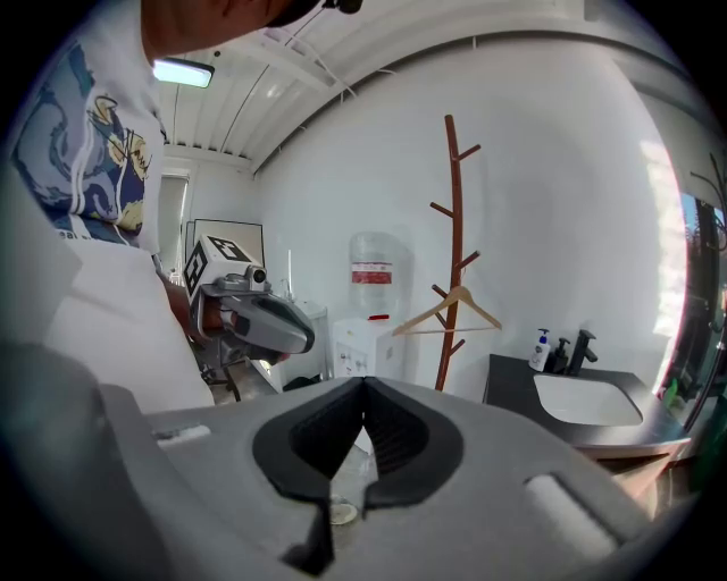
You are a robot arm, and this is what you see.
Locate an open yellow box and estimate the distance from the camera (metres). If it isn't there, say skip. skip
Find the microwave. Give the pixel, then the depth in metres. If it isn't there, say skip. skip
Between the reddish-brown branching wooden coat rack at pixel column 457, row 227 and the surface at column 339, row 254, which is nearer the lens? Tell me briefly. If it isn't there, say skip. The reddish-brown branching wooden coat rack at pixel column 457, row 227, I think.
